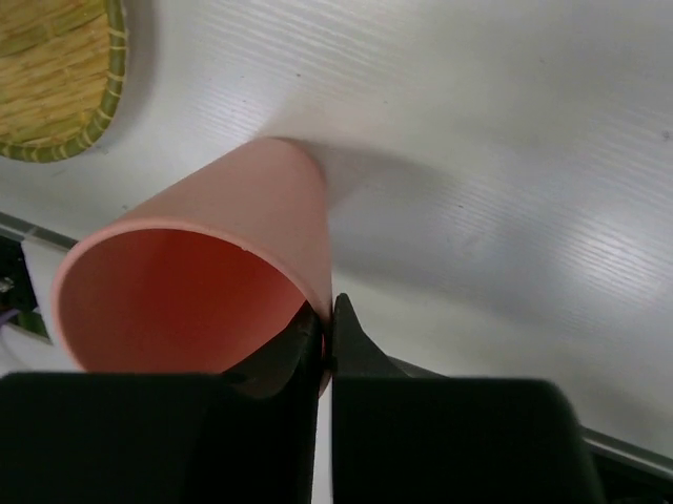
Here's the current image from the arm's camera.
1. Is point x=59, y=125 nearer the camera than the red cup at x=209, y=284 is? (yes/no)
no
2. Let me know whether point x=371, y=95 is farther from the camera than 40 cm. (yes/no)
no
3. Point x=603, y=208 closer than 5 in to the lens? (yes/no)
no
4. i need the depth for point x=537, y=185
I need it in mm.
214 mm
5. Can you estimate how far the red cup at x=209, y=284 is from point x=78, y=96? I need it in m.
0.134 m
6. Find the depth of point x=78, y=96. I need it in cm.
22.3 cm
